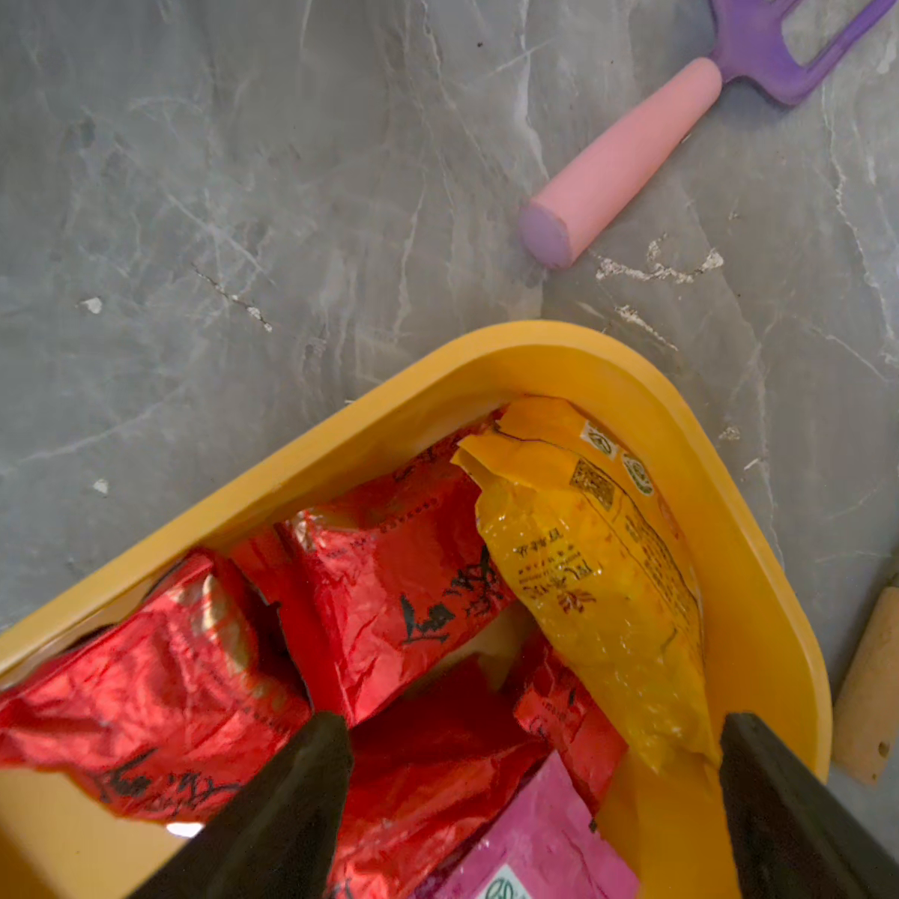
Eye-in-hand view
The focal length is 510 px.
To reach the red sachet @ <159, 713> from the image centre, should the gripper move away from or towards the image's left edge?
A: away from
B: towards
B
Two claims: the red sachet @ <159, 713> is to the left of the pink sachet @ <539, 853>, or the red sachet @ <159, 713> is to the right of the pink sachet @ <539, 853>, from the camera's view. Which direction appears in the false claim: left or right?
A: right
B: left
A
